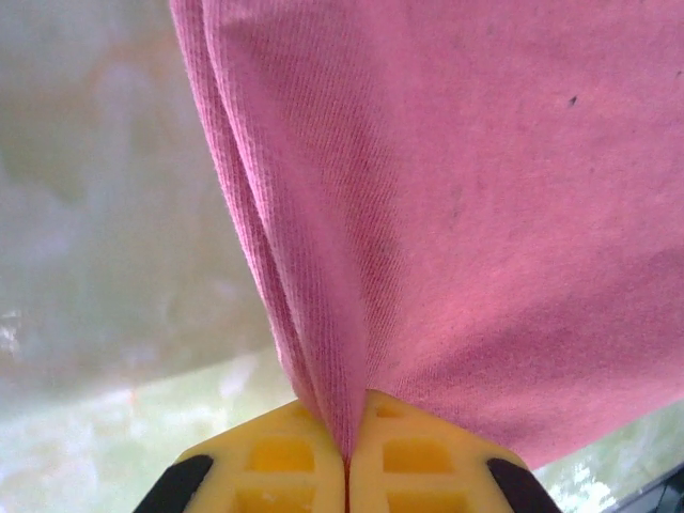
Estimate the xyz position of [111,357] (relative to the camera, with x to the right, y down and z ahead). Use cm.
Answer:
(-5.1, 2.2, 9.2)

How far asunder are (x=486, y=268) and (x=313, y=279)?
6.0cm

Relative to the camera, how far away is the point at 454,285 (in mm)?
114

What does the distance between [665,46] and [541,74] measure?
0.141 ft

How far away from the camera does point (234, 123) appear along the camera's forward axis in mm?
75

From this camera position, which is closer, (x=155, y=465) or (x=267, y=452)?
(x=267, y=452)

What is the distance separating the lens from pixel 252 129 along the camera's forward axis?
7.5cm

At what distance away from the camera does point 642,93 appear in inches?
4.64

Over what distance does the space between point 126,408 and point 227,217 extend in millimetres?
52

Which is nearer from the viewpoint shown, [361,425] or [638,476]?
[361,425]

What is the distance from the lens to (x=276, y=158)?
0.076m

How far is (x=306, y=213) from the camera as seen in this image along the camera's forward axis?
79 mm

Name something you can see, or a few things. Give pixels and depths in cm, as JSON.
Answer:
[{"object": "cloth", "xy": [448, 192], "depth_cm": 10.4}]

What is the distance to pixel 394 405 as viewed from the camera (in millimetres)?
82

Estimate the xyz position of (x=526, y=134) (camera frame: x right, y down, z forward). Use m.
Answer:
(0.048, -0.031, 0.108)

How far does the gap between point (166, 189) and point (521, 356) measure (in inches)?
4.32

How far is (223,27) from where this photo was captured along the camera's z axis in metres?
0.073

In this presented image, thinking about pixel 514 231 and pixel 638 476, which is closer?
pixel 514 231
